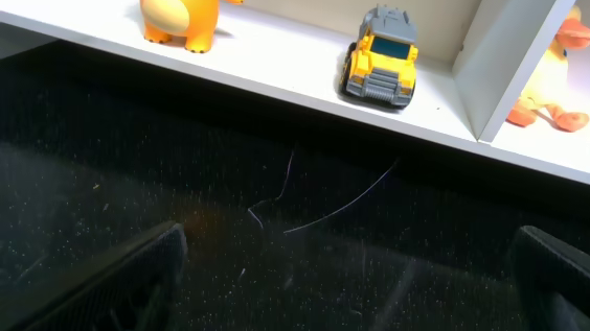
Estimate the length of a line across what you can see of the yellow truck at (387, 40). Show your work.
True span ≈ 7.8 cm
Edge pixels: (373, 98), (396, 9)
Span in the image = √((396 - 373)² + (98 - 9)²) = 92 px
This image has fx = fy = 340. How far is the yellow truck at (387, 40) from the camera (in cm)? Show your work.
Distance from the camera = focal length × true span / span in the image = 340 × 7.8 / 92 = 28.8 cm
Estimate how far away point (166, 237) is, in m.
0.091
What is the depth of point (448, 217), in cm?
34.8
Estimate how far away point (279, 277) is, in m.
0.253
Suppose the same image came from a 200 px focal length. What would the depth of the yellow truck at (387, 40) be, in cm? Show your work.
Distance from the camera = focal length × true span / span in the image = 200 × 7.8 / 92 = 17.0 cm
